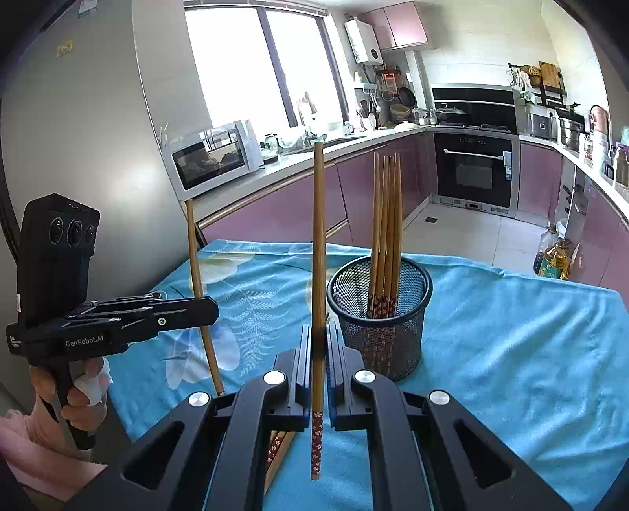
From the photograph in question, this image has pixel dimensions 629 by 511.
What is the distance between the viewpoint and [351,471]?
0.498ft

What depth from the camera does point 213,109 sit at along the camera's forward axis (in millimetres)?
1150

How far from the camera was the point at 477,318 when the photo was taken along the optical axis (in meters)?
0.24

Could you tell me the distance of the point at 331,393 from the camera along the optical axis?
0.08m

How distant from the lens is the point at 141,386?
0.867ft

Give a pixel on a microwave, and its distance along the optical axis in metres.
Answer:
(212, 155), 0.835 metres

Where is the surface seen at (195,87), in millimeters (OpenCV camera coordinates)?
(-676, -1042, 939)

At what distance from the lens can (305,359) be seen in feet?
0.30

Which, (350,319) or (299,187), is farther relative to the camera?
(299,187)

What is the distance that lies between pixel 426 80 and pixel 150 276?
296.0cm

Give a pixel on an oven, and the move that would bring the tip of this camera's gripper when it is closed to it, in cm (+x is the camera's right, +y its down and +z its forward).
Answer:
(476, 165), offset (144.0, -99.3, 153.2)

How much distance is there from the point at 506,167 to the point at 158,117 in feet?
8.25

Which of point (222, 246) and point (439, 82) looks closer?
point (222, 246)

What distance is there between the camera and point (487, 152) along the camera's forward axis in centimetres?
150.1

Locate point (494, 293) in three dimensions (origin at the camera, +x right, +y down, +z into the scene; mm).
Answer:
(242, 29, 261)

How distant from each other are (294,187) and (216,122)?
82.1cm

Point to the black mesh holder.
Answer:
[407,344]

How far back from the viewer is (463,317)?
0.25 m

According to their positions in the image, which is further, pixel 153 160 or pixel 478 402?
pixel 153 160

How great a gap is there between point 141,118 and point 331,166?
2.842ft

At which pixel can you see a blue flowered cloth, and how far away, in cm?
(511, 334), 20.5 cm
